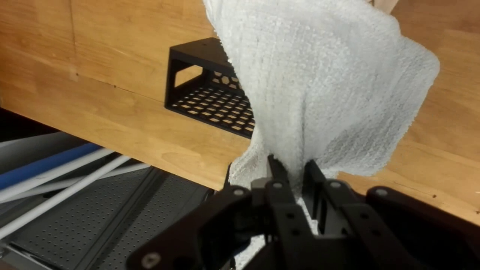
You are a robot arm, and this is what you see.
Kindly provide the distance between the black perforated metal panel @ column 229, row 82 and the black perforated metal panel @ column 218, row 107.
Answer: 0.071 meters
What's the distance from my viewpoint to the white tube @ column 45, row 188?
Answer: 0.982 meters
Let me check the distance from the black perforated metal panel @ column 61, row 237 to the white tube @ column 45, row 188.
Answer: 0.181 meters
